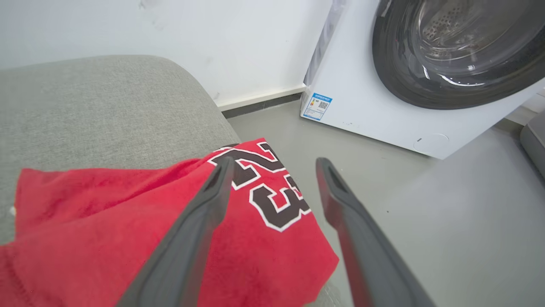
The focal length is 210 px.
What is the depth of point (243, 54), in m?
0.580
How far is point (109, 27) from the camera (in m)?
0.375
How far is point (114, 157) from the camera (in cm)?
18.4
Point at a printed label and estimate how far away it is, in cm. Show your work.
Pixel: (320, 101)
Opposite edges: (311, 118), (323, 96)
Size in the image = √((323 - 311)² + (118 - 96)²) = 25 px
Actual size ≈ 10.0 cm
Distance = focal length × actual size / size in the image = 210 × 10.0 / 25 = 84.0 cm
